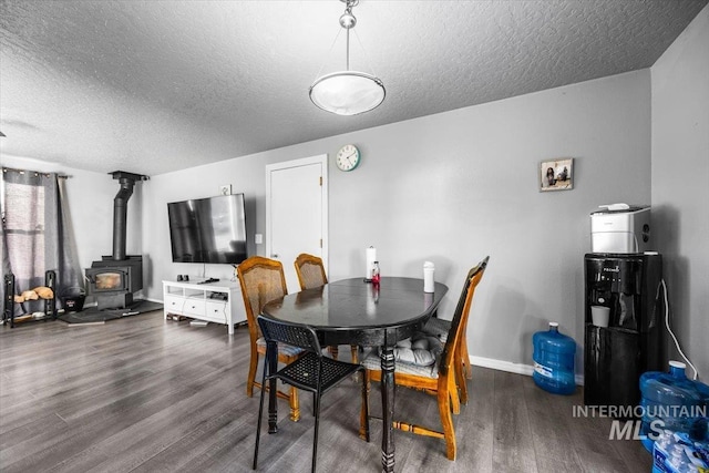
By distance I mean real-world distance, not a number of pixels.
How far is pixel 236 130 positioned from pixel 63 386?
2.75 meters

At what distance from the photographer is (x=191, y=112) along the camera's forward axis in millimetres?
2754

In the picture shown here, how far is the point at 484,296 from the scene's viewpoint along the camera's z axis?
262 cm

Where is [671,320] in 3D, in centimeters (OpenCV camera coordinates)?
(205, 54, 183)

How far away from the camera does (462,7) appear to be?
153cm

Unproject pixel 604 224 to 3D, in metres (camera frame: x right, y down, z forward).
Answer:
(1.63, -0.08, 1.86)

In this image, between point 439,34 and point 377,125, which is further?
point 377,125

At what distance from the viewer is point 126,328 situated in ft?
12.5

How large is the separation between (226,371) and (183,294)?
6.95 ft

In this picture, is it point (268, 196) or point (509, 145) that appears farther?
point (268, 196)

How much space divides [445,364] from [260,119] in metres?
2.78

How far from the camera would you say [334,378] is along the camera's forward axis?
1.36 metres

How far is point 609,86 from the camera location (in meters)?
2.19

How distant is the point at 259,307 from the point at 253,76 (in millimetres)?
1743

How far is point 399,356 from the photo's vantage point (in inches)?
61.0

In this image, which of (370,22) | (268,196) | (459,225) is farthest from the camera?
(268,196)

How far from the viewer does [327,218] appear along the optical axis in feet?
11.3

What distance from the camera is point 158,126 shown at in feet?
10.1

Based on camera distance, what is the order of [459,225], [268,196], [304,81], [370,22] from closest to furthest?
[370,22] → [304,81] → [459,225] → [268,196]

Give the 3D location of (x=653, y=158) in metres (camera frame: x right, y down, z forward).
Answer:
(2.17, -0.56, 2.07)

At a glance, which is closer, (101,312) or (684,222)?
(684,222)

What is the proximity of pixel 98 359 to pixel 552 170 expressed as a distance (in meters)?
4.54

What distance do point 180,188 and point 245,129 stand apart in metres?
2.51
